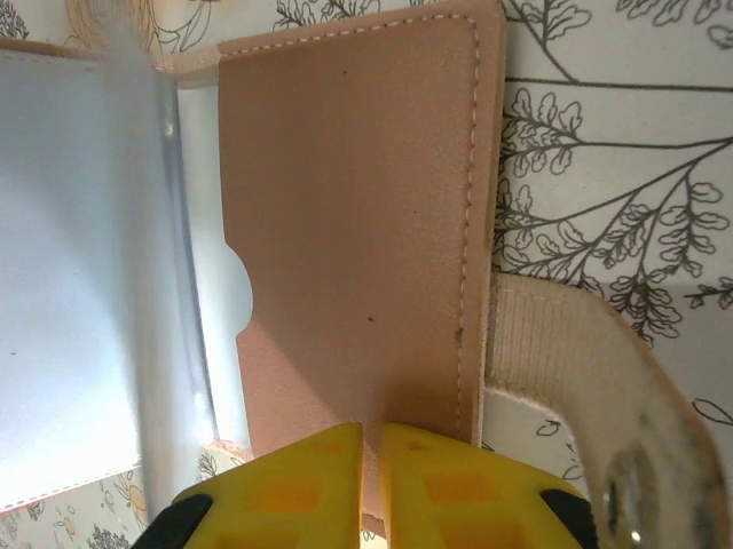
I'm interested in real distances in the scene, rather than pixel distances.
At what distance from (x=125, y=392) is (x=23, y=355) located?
0.02m

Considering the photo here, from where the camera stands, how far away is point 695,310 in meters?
0.06

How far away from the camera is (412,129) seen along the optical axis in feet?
0.24

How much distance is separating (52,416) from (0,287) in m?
0.03

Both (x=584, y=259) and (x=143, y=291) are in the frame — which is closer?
(x=584, y=259)

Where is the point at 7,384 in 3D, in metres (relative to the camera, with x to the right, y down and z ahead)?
(-0.077, 0.024, 0.094)

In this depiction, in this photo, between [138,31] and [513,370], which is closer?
[513,370]

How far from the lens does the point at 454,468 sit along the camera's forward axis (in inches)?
2.81

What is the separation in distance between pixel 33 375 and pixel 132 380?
0.81 inches

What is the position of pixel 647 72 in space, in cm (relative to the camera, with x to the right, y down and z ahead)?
(3.7, -2.7, 5.9)

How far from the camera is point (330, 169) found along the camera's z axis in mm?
83

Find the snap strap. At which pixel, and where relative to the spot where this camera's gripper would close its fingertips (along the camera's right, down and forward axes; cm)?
(573, 378), offset (3.1, -1.9, -2.3)

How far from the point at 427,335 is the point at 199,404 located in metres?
0.07

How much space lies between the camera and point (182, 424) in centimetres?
12.1

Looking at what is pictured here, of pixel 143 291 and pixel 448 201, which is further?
pixel 143 291

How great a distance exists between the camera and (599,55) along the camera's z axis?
0.201ft

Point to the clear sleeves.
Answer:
[80, 286]

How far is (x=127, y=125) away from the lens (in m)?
0.10

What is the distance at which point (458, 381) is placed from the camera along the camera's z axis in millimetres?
78
